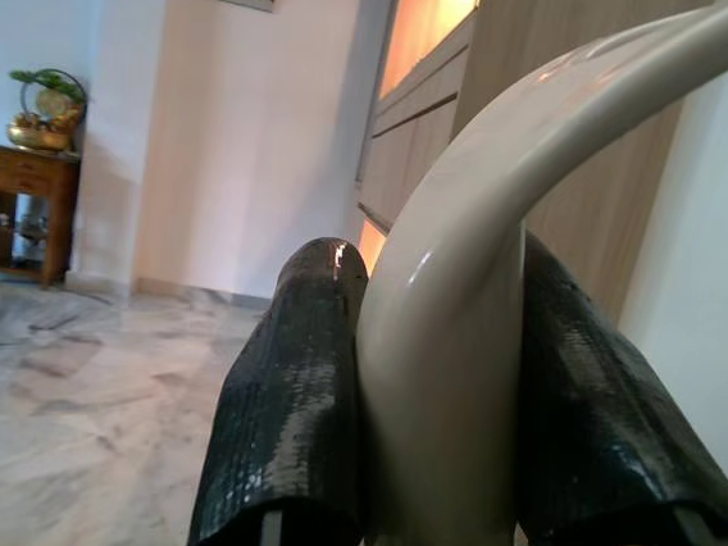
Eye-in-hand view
Query: What is the distance between the camera and pixel [723, 150], in cm?
Result: 91.1 cm
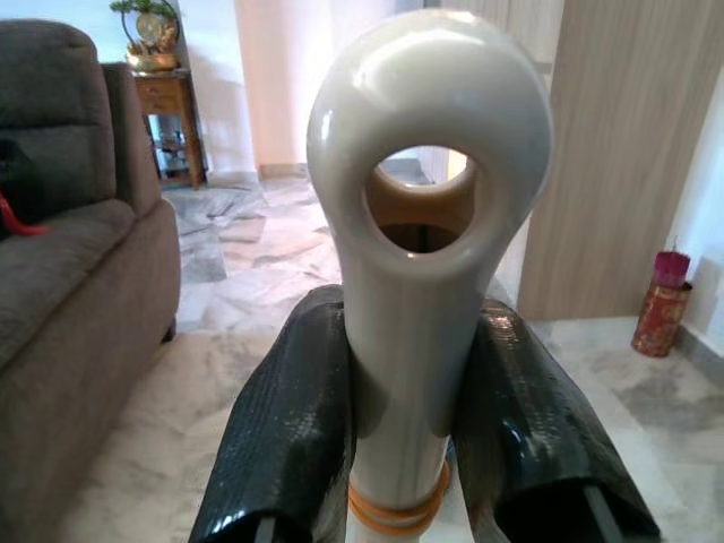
Query: What is the distance between the camera and pixel [696, 102], in cm?
Result: 118.4 cm
